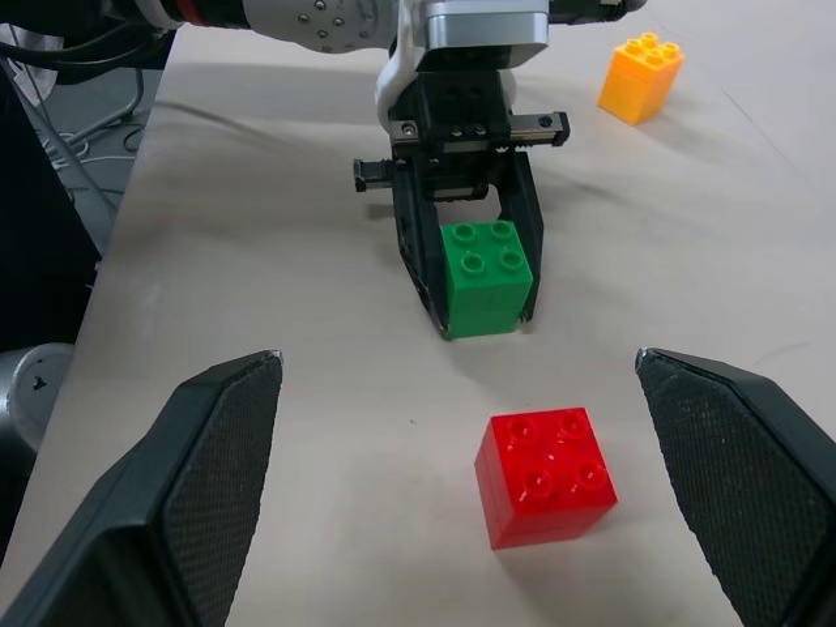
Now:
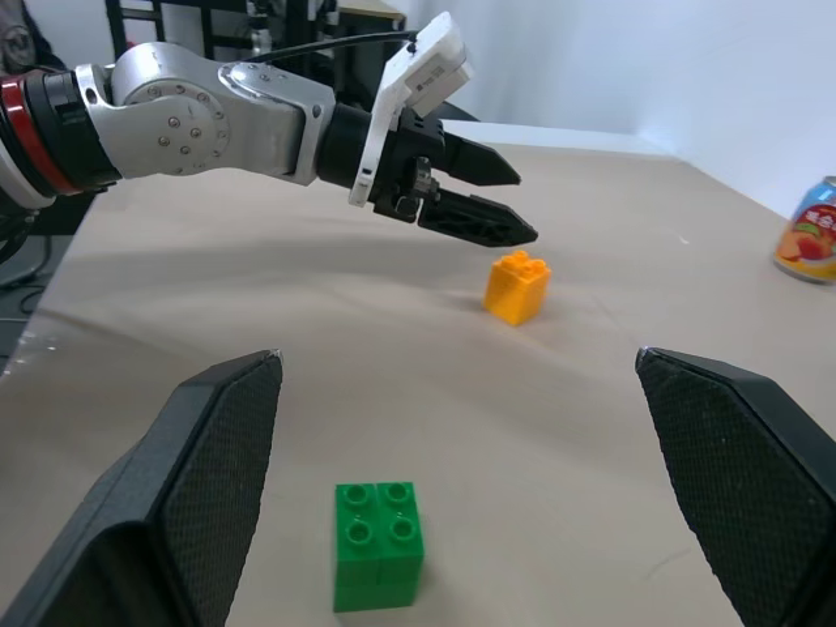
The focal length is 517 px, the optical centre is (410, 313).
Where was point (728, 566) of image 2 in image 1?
on the gripper
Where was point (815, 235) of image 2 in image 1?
out of view
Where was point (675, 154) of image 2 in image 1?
out of view
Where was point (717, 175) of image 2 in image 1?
out of view
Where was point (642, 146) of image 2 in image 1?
out of view
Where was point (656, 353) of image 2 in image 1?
on the gripper
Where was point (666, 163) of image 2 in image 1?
out of view
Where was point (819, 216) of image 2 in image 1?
out of view
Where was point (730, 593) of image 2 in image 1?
on the gripper
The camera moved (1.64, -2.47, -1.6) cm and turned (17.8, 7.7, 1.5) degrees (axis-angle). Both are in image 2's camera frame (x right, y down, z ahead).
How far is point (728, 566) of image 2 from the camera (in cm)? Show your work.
Same point in image 1: it moves with the camera, so can't triangulate
Estimated depth ≈ 7.5 cm
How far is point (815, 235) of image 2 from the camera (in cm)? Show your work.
Same point in image 1: out of view, so can't triangulate
Estimated depth ≈ 48.6 cm
